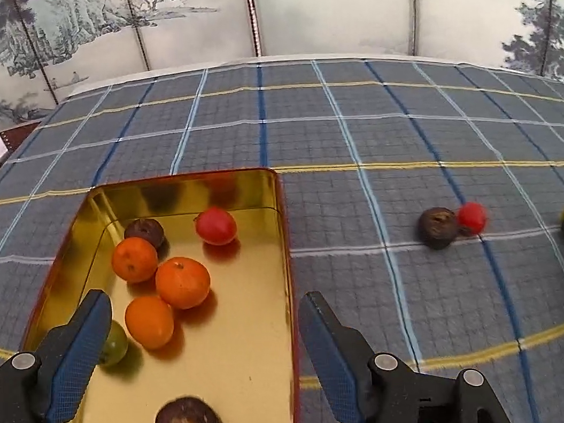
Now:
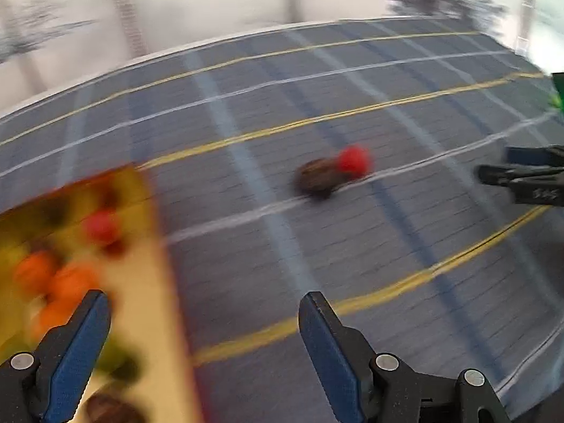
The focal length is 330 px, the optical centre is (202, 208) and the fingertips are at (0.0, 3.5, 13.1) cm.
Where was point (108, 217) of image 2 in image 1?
[228, 216]
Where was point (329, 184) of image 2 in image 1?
[448, 236]
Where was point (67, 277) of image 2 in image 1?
[177, 270]
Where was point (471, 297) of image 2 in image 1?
[542, 378]
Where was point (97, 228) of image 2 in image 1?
[217, 224]
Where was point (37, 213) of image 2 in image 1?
[147, 192]
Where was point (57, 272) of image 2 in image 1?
[160, 259]
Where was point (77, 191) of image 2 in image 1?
[199, 180]
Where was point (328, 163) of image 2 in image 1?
[453, 214]
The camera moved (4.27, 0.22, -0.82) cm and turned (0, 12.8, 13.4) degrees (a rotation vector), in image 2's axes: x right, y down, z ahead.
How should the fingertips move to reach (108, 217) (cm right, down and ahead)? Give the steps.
Match in image 1: (228, 216)
Lens distortion: small
Without the rotation = (228, 216) rotated by (0, -12.8, -13.4) degrees = (156, 218)
Disparity in x = 156 - 108 = 48 px
Pixels from centre = 156 - 202 = -46 px
Depth = (focal length * move right - pixels from centre * move ahead) / disparity = (330 * 4.27 - (-46) * (-0.82)) / 48 = (1409.1 - 37.72) / 48 = 1371.38 / 48 = 28.6 cm
Right of the camera: about -8.4 cm
Down from the camera: about 0.9 cm
From the fingertips = (right, down, depth) - fingertips = (-8.4, 0.9, 28.6) - (0.0, 3.5, 13.1) = (-8.4, -2.6, 15.5) cm
Between the fingers? no
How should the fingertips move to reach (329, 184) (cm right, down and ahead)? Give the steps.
Match in image 1: (448, 236)
Lens distortion: too large to triangulate
Depth: about 26.5 cm
Right of the camera: about 10.7 cm
Down from the camera: about -2.0 cm
From the fingertips = (right, down, depth) - fingertips = (10.7, -2.0, 26.5) - (0.0, 3.5, 13.1) = (10.7, -5.5, 13.4) cm
Between the fingers? no
